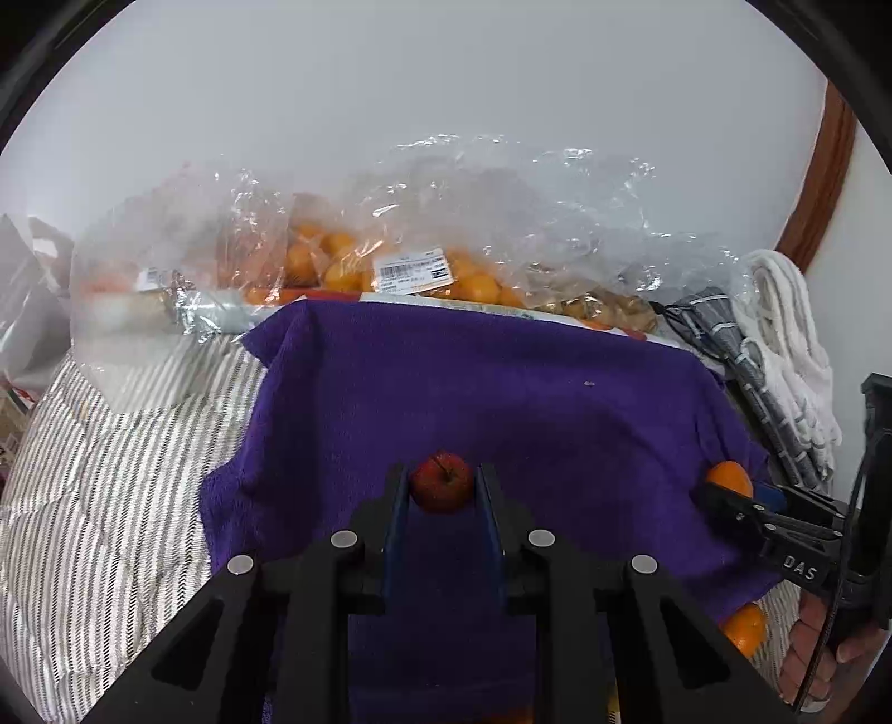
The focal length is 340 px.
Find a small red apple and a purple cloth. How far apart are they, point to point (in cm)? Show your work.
Small red apple: pixel (441, 483), depth ~ 11.3 cm
Purple cloth: pixel (596, 428), depth ~ 20.9 cm
Difference across the image ~ 10.2 cm
Depth difference = 20.9 - 11.3 = 9.6 cm
Distance = sqrt(difference across the image**2 + depth difference**2) = sqrt(10.2**2 + 9.6**2) = 14.0 cm
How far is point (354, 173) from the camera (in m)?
0.257
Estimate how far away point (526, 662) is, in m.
0.107
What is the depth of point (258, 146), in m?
0.224
